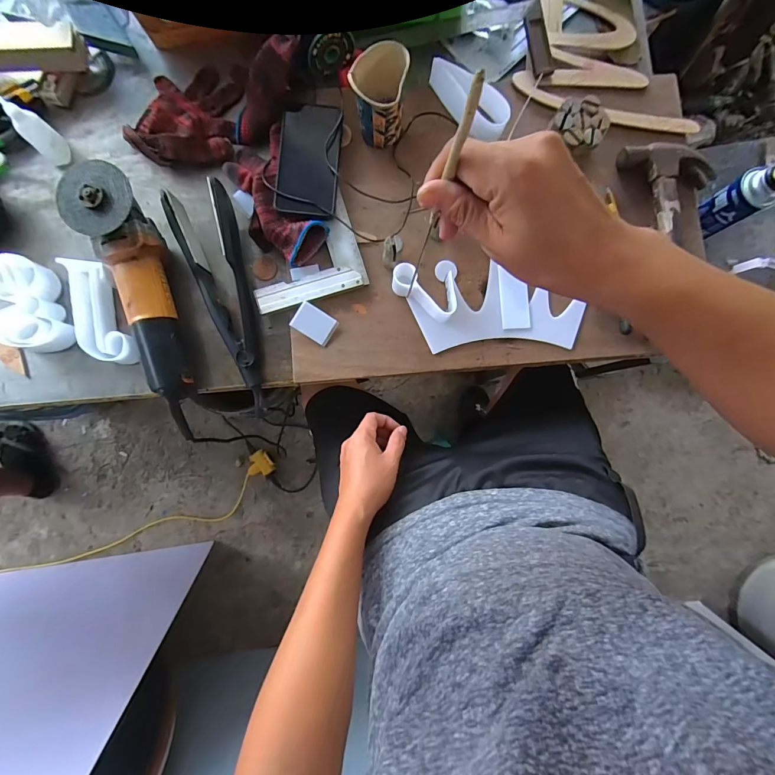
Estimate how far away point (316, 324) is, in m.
0.506
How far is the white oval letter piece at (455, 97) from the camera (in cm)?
53.3
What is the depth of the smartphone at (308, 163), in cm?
51.7
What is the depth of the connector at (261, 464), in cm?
120.5
